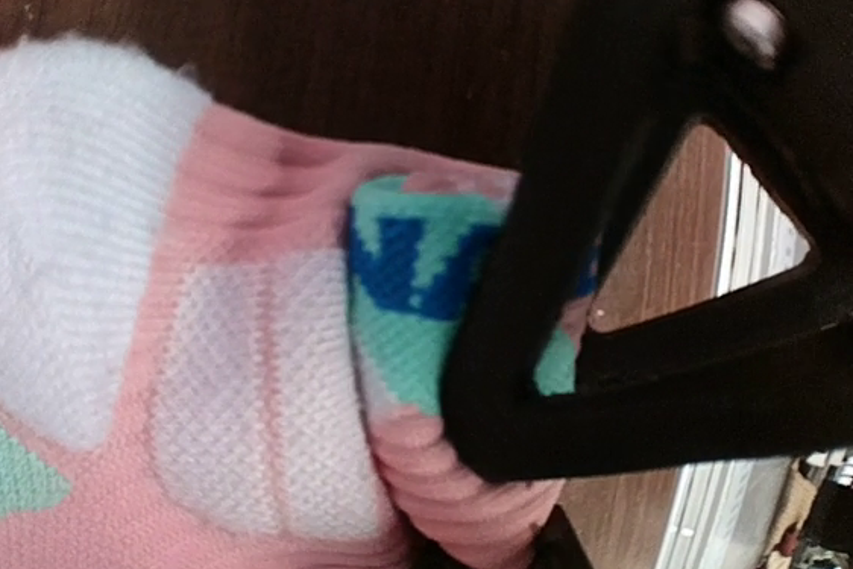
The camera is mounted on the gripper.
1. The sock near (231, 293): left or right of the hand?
Left.
